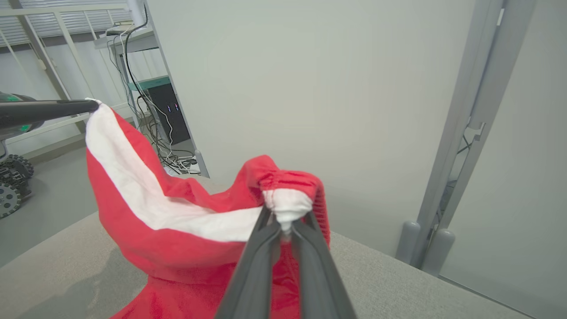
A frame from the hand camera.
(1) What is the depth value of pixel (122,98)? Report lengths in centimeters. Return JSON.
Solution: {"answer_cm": 201.4}
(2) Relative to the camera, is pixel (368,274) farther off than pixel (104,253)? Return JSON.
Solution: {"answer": false}
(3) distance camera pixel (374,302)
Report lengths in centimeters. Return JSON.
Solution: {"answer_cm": 25.9}
